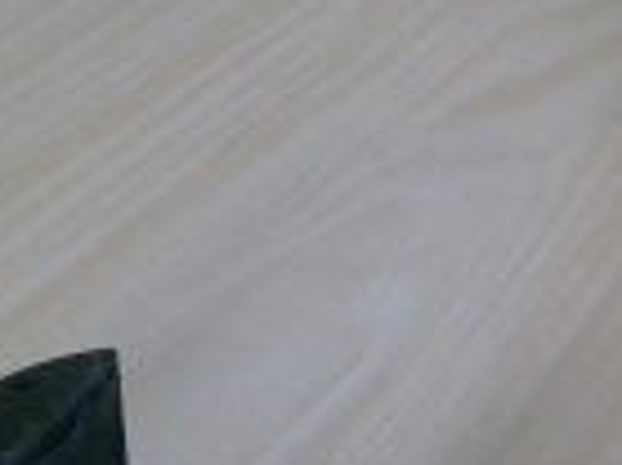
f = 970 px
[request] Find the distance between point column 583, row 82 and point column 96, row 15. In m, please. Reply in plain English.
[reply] Approximately 0.126 m.
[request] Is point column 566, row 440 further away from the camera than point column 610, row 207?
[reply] No.
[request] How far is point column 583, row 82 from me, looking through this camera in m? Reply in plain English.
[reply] About 0.256 m.
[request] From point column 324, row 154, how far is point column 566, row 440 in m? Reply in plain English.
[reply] Close to 0.089 m.
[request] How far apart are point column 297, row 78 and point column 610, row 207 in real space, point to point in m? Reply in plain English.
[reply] Close to 0.084 m.
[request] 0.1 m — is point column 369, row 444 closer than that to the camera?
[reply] No.
